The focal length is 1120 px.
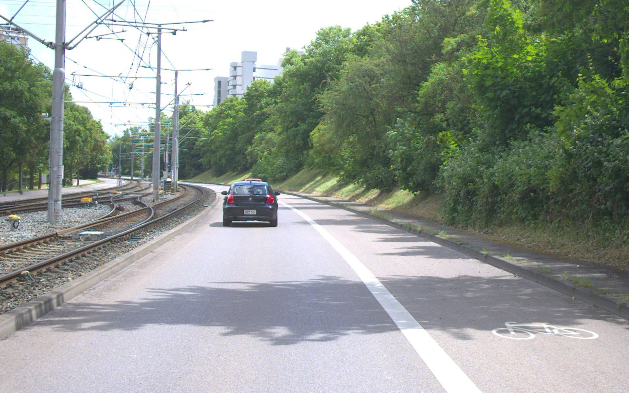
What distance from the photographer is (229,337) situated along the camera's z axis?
10.8 metres

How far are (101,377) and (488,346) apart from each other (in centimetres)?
369

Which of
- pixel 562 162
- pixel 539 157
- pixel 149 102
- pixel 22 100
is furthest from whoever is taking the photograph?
pixel 22 100

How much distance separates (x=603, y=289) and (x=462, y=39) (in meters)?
21.2

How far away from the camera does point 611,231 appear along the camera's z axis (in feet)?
64.9

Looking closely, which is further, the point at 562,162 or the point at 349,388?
the point at 562,162

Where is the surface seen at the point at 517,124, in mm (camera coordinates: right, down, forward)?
(5335, -1757, 29233)

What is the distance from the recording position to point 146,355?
9.67 meters

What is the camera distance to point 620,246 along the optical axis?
19008 mm

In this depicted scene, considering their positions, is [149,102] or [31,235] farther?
[149,102]

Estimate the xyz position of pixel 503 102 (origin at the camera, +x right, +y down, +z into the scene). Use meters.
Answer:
(4.93, -2.31, 29.01)

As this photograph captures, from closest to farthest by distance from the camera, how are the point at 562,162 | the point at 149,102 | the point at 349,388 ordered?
the point at 349,388 → the point at 562,162 → the point at 149,102

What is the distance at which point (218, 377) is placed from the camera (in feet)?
28.3

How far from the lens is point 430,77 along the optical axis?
133 ft

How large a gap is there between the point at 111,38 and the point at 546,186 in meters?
16.5

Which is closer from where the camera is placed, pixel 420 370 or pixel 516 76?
pixel 420 370

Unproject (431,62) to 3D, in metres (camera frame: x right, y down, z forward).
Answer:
(4.23, -4.59, 39.96)

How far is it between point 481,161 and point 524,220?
473 centimetres

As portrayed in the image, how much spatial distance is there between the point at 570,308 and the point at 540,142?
15.4 meters

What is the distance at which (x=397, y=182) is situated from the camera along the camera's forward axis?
5687 cm

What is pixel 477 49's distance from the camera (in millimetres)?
33640

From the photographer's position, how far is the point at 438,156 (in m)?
39.0

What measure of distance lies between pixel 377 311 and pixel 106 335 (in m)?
3.45
